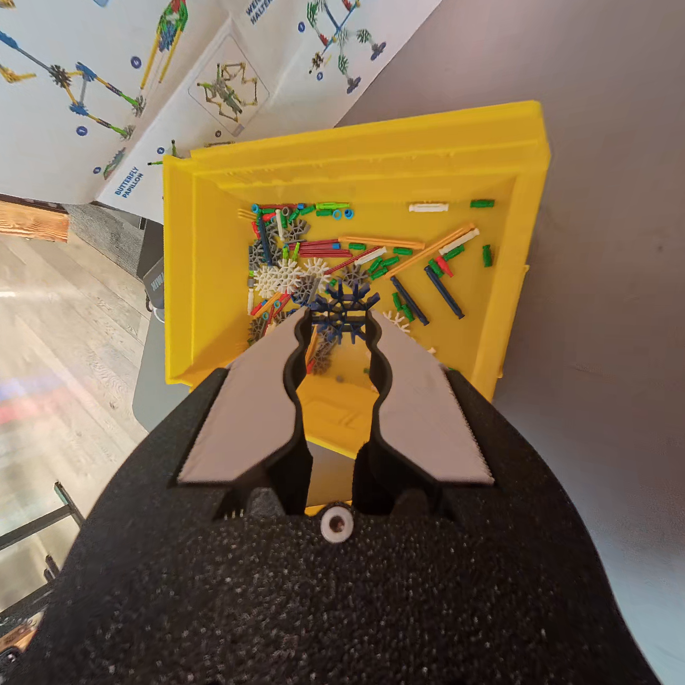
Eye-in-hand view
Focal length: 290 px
(1) Depth ordering question: point column 528, row 112 in front of point column 39, row 501 relative to the camera? Reply YES or NO.
Solution: YES
(2) Depth ordering question: the dark blue snowflake-shaped plastic connector near column 344, row 296 in front of point column 29, row 533 relative to the camera? Reply YES or NO.
Solution: YES
(3) Depth ordering question: point column 112, row 295 in front of point column 358, row 333 relative to the camera? Reply YES or NO.
Solution: NO
(4) Depth ordering question: point column 105, row 343 in front of point column 665, row 423 relative to the camera? Reply YES or NO.
Solution: NO
(5) In the actual world, the dark blue snowflake-shaped plastic connector near column 344, row 296 is how far from point column 29, row 533?
Solution: 3.440 m
(6) Not the pixel distance, the real one: how far is point column 112, row 295 from point column 665, row 423?
Solution: 2.282 m
